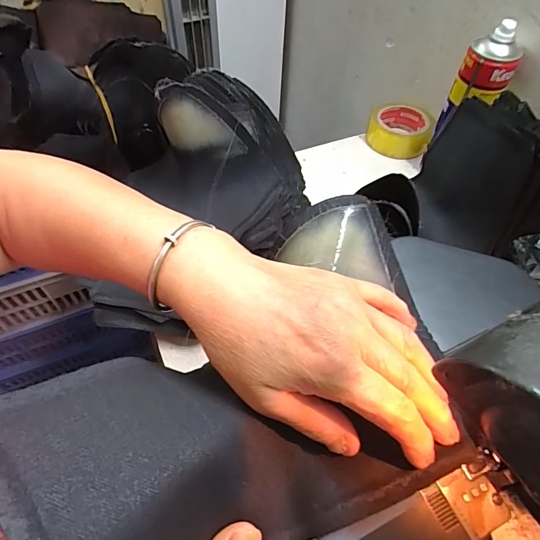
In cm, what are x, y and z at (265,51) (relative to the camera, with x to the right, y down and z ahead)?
(-1.6, -73.6, 130.7)

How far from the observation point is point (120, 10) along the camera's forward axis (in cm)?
67.8

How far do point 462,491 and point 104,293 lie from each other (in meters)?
0.375

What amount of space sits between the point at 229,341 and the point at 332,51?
86.1 centimetres

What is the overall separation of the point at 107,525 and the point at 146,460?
1.06 inches

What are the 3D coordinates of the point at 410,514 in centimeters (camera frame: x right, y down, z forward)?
(7.3, 12.7, 20.1)

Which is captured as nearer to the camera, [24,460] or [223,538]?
[24,460]

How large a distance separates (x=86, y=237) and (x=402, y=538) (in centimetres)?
24.1

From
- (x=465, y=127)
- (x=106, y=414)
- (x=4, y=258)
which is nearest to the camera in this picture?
(x=106, y=414)

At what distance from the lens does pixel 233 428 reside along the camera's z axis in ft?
0.639

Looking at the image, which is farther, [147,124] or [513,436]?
[147,124]

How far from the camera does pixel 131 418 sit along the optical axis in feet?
0.605

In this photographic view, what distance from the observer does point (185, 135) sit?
0.415m

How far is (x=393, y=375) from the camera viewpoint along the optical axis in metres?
0.196

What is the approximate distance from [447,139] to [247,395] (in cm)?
44.2

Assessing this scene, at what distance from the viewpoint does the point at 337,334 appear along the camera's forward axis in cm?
18.8

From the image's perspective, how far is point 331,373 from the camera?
18.2cm

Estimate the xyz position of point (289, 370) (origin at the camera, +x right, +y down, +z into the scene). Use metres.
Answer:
(0.010, 0.048, 0.186)

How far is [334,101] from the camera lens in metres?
0.892

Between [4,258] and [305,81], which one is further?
[305,81]

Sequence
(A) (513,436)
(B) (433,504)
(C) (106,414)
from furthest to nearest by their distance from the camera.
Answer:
1. (B) (433,504)
2. (C) (106,414)
3. (A) (513,436)

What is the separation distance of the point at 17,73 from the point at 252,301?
0.607 m

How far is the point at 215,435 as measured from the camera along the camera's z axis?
0.618 feet
